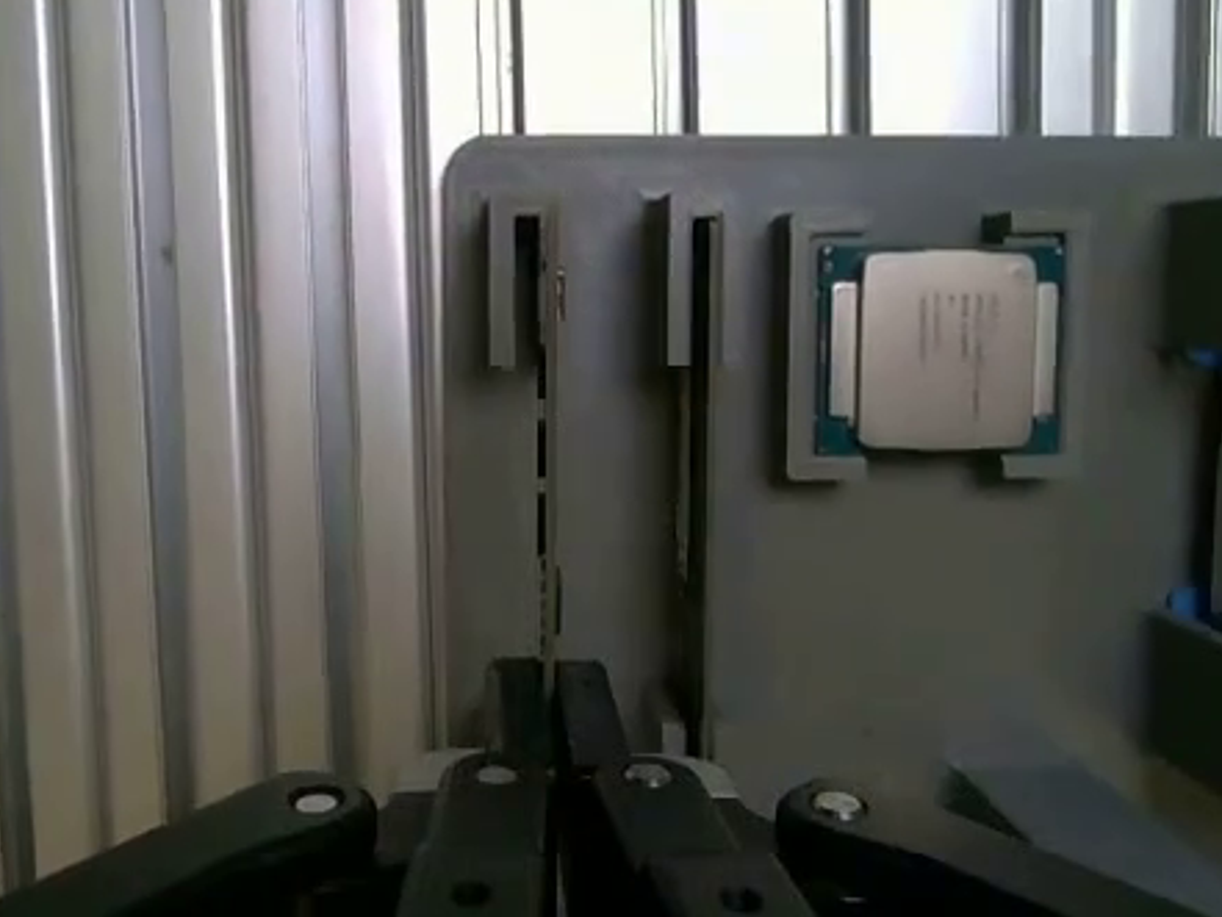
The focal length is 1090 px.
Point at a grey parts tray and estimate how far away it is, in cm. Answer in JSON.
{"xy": [810, 613], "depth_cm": 24.6}
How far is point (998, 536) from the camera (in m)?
0.245
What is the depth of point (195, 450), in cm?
25.2
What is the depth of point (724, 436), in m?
0.244
